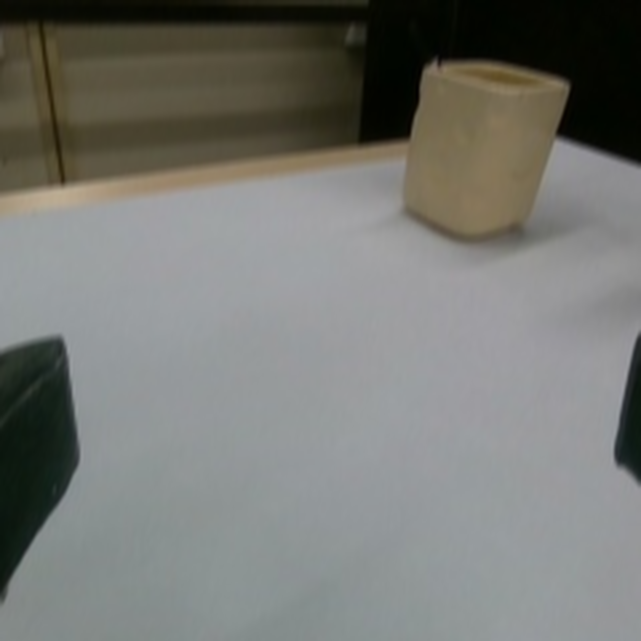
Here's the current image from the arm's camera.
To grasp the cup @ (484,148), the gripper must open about 9.9 cm.
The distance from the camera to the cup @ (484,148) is 38.6 cm.
